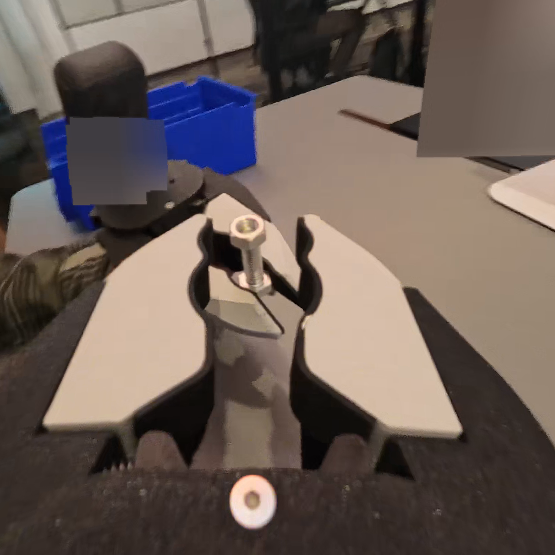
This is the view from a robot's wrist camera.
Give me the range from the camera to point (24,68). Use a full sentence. Along the camera's viewing axis, point (24,68) is 365.3 cm out.
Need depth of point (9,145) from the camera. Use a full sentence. The camera depth at point (9,145) is 197.8 cm.
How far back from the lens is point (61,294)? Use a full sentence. The estimated depth of point (61,294) from the camera is 29.8 cm.
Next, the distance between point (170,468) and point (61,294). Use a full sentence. The straight-line distance between point (170,468) and point (61,294) is 29.2 cm.
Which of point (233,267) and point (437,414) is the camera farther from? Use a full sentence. Ranking point (233,267) and point (437,414) by depth, the farther comes out as point (233,267).
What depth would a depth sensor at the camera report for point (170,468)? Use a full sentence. Judging by eye, point (170,468) is 5.7 cm from the camera.
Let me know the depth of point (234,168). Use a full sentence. In this image, the depth of point (234,168) is roughly 54.3 cm.
